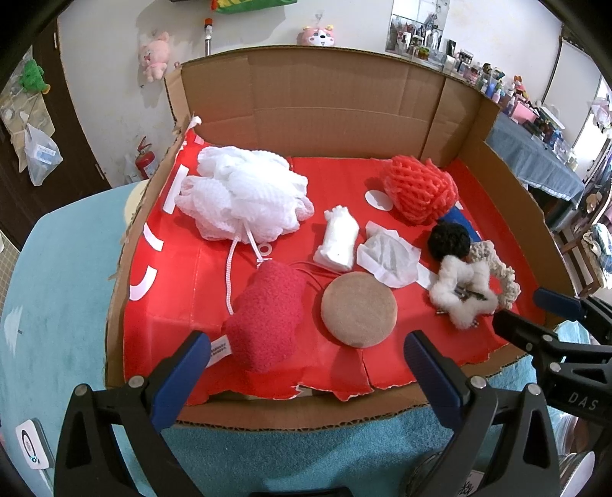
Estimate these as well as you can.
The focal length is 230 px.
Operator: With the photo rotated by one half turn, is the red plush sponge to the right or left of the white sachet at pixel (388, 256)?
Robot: Right
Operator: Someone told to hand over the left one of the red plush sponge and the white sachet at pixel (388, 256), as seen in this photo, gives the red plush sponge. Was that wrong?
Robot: No
